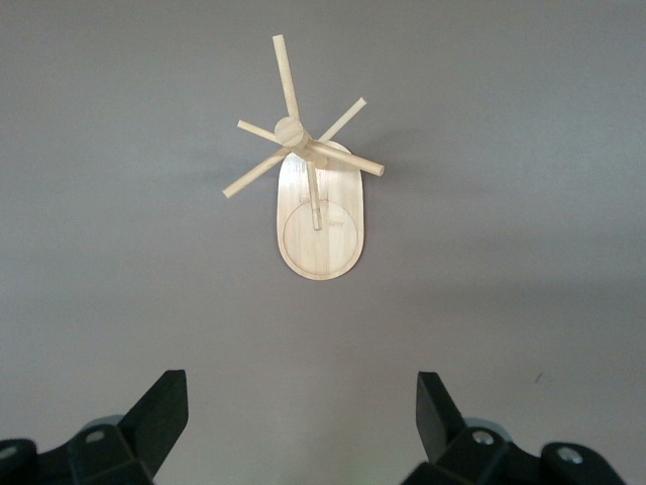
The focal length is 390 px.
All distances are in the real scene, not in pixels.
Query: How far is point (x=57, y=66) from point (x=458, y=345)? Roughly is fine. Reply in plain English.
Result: Approximately 789 millimeters.
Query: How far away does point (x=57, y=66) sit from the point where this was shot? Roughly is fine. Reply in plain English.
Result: Roughly 623 millimeters from the viewpoint.
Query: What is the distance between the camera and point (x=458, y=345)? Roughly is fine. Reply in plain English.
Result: About 636 millimeters.
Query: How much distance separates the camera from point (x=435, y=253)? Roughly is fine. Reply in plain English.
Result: Estimated at 620 millimeters.
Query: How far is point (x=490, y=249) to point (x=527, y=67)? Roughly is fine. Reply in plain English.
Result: Around 275 millimeters, point to point.
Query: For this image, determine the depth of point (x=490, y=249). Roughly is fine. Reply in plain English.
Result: Maybe 613 millimeters.
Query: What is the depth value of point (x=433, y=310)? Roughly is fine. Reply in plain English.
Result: Around 632 millimeters.
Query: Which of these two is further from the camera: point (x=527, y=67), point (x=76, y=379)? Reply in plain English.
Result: Point (x=76, y=379), by depth.
